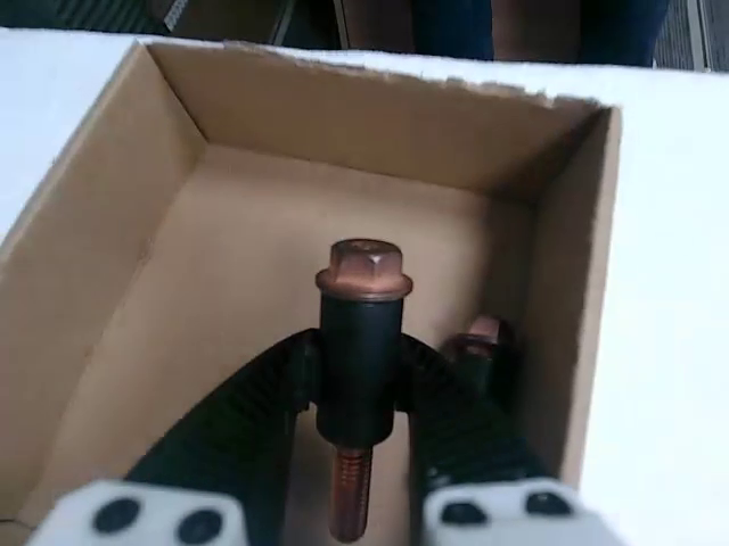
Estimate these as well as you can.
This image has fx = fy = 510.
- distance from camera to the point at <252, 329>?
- 0.199 m
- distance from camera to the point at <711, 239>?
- 0.189 m
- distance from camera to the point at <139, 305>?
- 0.207 m
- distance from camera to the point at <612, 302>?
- 0.184 m
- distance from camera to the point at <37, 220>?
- 0.164 m
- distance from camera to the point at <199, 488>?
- 0.082 m
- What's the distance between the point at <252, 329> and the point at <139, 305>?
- 0.048 m
